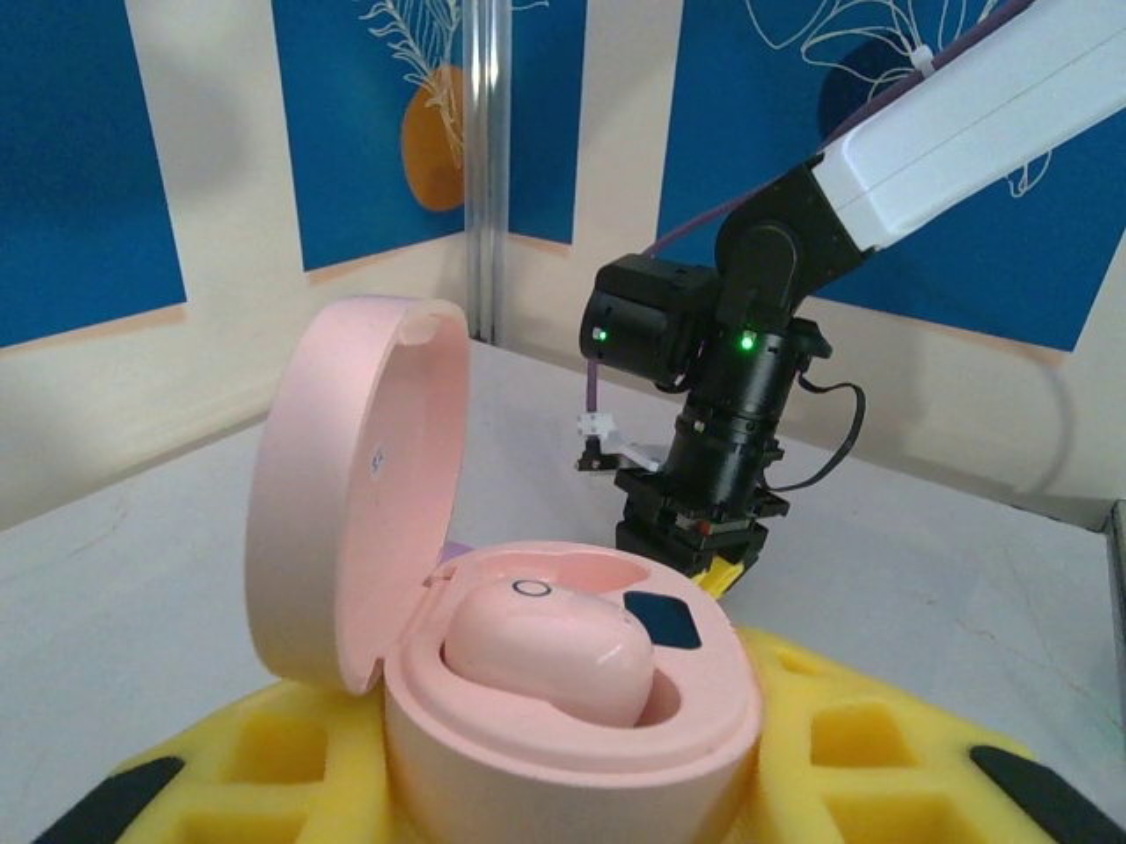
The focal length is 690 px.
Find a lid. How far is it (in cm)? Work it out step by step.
Pixel: (373, 368)
Edge pixels: (314, 683), (391, 297)
Size in the image = sqrt((391 - 314)^2 + (683 - 297)^2) = 394 px
Actual size ≈ 3.5 cm
Depth = focal length * actual size / size in the image = 690 * 3.5 / 394 = 6.1 cm
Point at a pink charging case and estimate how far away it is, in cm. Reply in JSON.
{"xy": [489, 778], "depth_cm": 5.6}
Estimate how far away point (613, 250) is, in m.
0.823
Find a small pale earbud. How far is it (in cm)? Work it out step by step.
Pixel: (560, 646)
Edge pixels: (454, 611), (652, 678)
Size in the image = sqrt((652 - 454)^2 + (678 - 611)^2) = 209 px
Actual size ≈ 2.1 cm
Depth = focal length * actual size / size in the image = 690 * 2.1 / 209 = 6.9 cm
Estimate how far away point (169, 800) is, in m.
0.055
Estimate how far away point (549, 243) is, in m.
0.869
